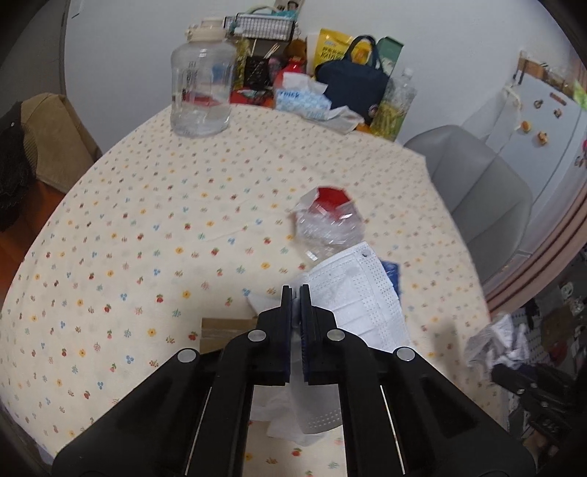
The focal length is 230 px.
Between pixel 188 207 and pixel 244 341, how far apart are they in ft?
0.70

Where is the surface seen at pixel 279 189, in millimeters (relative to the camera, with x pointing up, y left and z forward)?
(61, 18, 299)

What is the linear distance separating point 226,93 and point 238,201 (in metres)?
0.23

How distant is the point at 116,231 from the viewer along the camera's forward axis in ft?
0.65

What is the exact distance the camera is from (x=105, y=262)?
0.17m

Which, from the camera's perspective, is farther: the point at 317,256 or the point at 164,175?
the point at 164,175

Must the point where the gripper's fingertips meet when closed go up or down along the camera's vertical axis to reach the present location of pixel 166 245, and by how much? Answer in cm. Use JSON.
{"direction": "up", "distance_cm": 2.4}

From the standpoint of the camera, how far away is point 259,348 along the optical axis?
72 millimetres

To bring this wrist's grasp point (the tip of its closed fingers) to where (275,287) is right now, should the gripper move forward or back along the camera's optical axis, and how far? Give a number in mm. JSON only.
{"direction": "forward", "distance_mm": 74}

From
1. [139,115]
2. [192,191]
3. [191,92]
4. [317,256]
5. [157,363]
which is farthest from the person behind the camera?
[139,115]

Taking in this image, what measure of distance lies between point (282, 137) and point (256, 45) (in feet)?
1.76

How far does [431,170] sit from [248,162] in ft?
1.87

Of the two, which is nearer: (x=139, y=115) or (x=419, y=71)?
(x=419, y=71)

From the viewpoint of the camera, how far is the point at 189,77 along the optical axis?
0.908 feet

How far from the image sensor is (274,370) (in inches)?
2.55

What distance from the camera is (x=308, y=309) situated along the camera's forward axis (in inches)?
3.84

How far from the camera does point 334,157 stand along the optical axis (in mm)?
404

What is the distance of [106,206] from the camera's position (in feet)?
0.70

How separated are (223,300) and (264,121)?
0.41 meters

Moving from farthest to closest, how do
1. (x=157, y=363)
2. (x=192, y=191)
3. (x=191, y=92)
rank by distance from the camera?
(x=191, y=92), (x=192, y=191), (x=157, y=363)

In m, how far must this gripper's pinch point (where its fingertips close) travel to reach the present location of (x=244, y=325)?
0.05

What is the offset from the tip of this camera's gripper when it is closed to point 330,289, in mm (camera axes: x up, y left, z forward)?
(1, -23, 3)

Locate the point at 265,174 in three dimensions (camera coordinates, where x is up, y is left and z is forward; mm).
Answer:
(88, 40, 317)

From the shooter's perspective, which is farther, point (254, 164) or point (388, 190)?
point (388, 190)

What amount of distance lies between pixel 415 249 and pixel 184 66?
17.93 inches

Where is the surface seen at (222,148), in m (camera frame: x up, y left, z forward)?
(0.143, 0.117, 0.343)

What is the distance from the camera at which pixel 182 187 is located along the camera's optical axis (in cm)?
26.5
